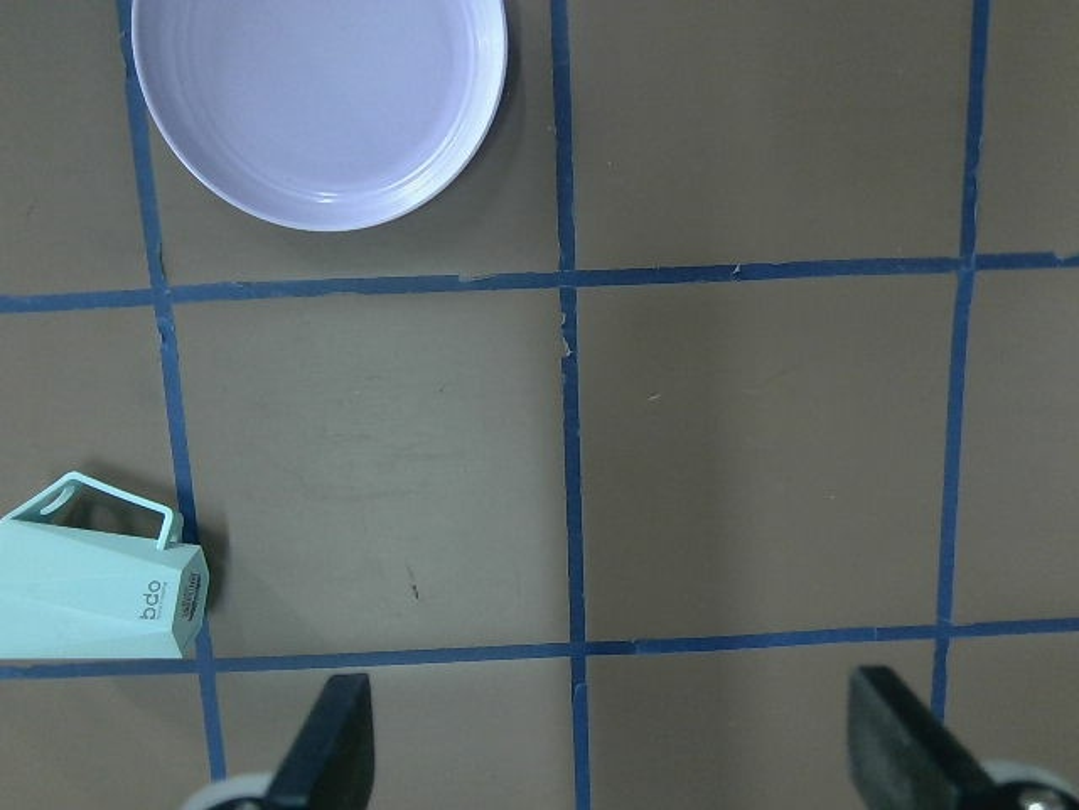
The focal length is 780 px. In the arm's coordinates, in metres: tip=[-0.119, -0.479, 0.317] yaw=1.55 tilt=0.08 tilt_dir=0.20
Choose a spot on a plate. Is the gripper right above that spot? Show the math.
Plate: at (327, 113)
Where the gripper would land: (555, 405)
Gap right in the picture: about -0.129 m
Gap up in the picture: about 0.171 m
Picture right, in the arm's axes = (cos(yaw), sin(yaw)) = (cos(1.55), sin(1.55)) = (0.021, 1.000)
Picture up, in the arm's axes = (-sin(yaw), cos(yaw)) = (-1.000, 0.021)
Move = gap right * picture right + gap up * picture up = -0.129 * (0.021, 1.000) + 0.171 * (-1.000, 0.021) = (-0.174, -0.125) m
Target = tip + move = (-0.119, -0.479) + (-0.174, -0.125) = (-0.293, -0.604) m
Length of the move = sqrt((-0.174)^2 + (-0.125)^2) = 0.214 m
Lined up (within 0.02 m)? 0.214 >= 0.02, so no
